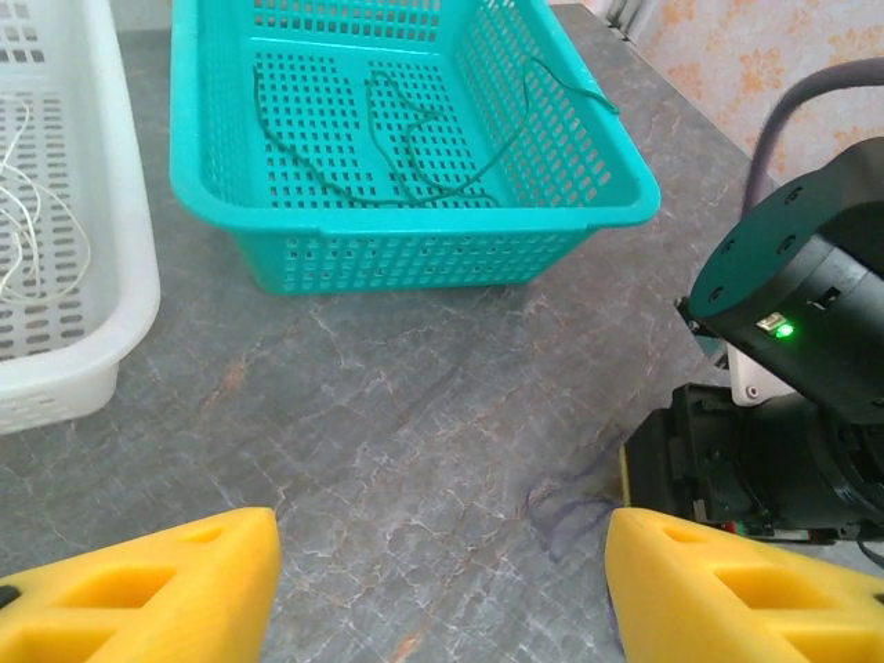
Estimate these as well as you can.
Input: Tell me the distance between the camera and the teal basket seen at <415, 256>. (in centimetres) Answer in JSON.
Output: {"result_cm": 31.3}
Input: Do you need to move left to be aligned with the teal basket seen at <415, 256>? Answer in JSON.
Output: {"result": true}
